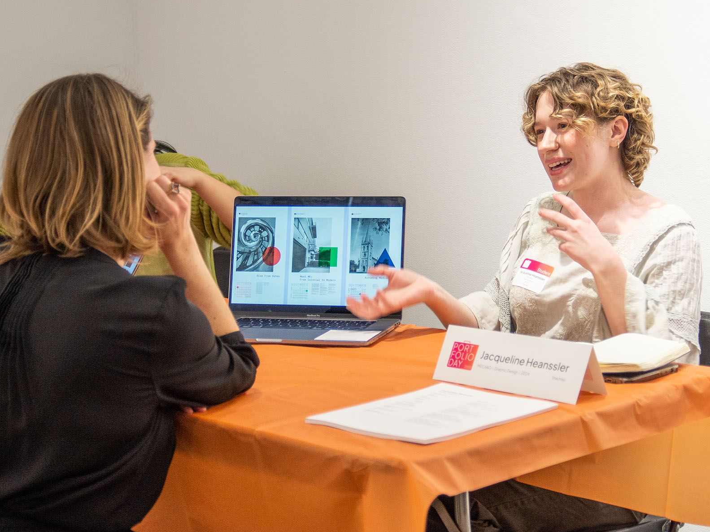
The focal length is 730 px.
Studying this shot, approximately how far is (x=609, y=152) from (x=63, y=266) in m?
1.25

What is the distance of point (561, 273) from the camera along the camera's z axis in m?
1.65

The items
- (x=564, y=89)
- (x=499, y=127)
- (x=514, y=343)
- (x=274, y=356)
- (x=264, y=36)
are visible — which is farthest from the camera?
(x=264, y=36)

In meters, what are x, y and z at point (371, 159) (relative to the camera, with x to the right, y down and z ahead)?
(0.06, -0.41, 2.80)

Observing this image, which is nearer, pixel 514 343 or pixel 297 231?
pixel 514 343

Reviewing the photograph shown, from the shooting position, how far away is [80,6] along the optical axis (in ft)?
11.1

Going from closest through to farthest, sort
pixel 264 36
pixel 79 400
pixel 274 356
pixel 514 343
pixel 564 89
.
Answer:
1. pixel 79 400
2. pixel 514 343
3. pixel 274 356
4. pixel 564 89
5. pixel 264 36

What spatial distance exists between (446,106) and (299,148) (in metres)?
0.70

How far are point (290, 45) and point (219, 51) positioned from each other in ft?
1.41

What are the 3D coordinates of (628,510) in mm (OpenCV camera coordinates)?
(516, 463, 1405)

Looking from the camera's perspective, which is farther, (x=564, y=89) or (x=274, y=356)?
(x=564, y=89)

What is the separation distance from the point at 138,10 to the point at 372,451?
326 cm

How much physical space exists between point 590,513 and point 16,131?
1175 millimetres

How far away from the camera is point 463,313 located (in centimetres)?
169

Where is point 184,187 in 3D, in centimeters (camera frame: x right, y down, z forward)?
(-45, -21, 191)

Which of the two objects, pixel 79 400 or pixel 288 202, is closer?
pixel 79 400

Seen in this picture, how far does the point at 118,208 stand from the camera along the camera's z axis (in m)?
1.00

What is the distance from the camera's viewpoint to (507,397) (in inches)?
43.6

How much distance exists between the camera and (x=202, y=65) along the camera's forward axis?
3307 mm

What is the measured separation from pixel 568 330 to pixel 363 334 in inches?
17.8

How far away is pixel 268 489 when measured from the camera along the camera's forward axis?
963 millimetres

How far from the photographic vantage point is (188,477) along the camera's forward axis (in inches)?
41.6

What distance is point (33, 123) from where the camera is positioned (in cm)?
99
